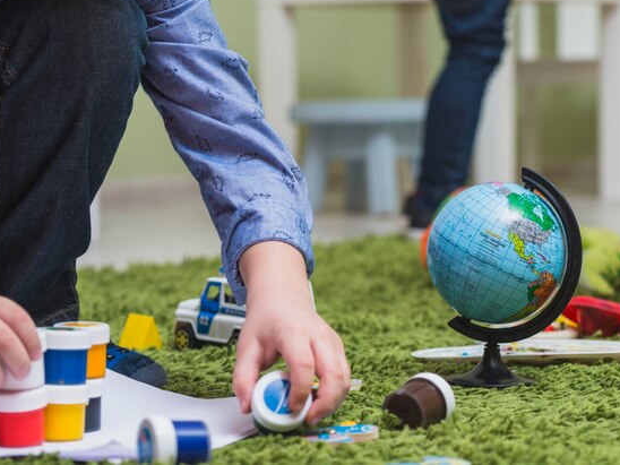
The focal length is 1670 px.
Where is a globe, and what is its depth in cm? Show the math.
Location: (504, 267)
Endpoints: (481, 385), (524, 168)
Size in pixels = √((524 - 481)² + (385 - 168)²) = 221 px
True size ≈ 19.1 cm
Depth = focal length × true size / size in pixels = 1670 × 19.1 / 221 = 144.3 cm
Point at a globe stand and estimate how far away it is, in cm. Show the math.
Location: (534, 324)
Endpoints: (484, 385), (568, 204)
Size in pixels = √((568 - 484)² + (385 - 204)²) = 200 px
True size ≈ 17.4 cm
Depth = focal length × true size / size in pixels = 1670 × 17.4 / 200 = 145.3 cm
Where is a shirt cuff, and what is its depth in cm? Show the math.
Location: (265, 233)
Endpoints: (223, 264), (307, 221)
Size in pixels = √((307 - 223)² + (264 - 221)²) = 94 px
True size ≈ 7.5 cm
Depth = focal length × true size / size in pixels = 1670 × 7.5 / 94 = 133.2 cm
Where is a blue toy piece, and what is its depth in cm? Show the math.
Location: (343, 433)
Endpoints: (302, 436), (377, 431)
Size in pixels = √((377 - 302)² + (436 - 431)²) = 75 px
True size ≈ 5.7 cm
Depth = focal length × true size / size in pixels = 1670 × 5.7 / 75 = 126.9 cm
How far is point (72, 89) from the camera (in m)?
1.38
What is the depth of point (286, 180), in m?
1.37
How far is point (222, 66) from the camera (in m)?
1.40
